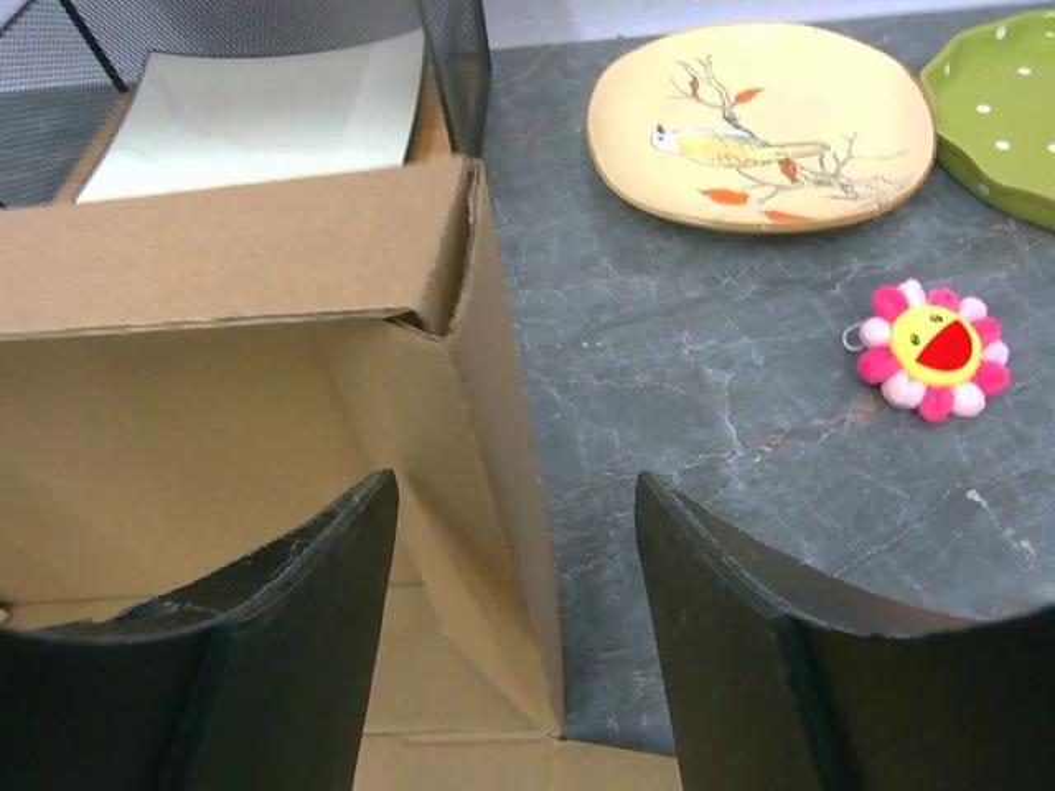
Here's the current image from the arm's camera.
Q1. Width across the flower toy, please. Use cm.
A1. 6.5

Q2. Quick one: depth of the flower toy? Use cm.
A2. 28.4

